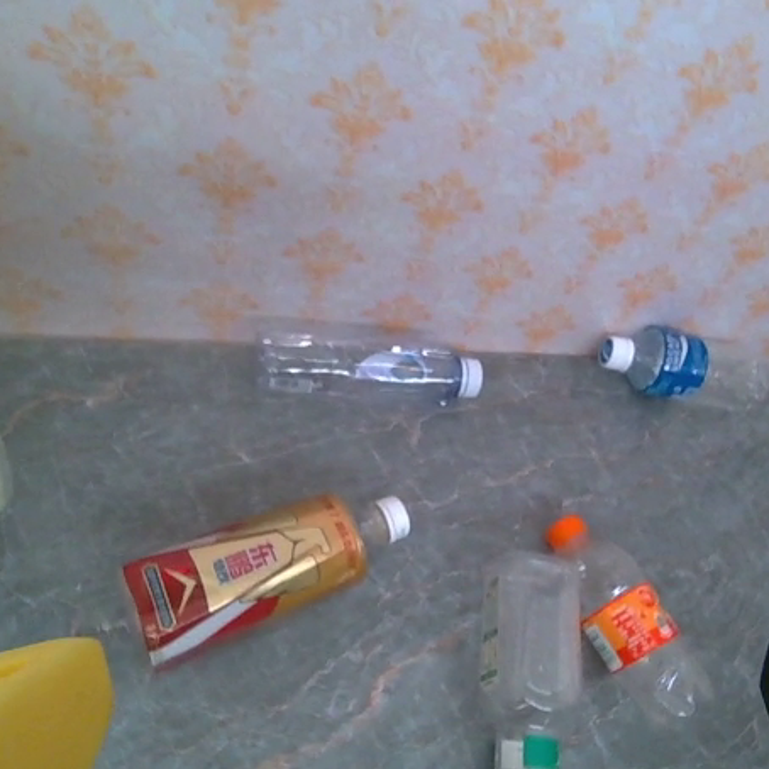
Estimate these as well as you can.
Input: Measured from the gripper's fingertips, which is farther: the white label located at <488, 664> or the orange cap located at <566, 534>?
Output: the orange cap
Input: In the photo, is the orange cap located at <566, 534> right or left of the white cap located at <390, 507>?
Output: right
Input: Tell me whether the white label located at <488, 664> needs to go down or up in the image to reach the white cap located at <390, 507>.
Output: up
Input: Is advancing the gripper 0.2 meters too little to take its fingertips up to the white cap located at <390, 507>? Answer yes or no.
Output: yes
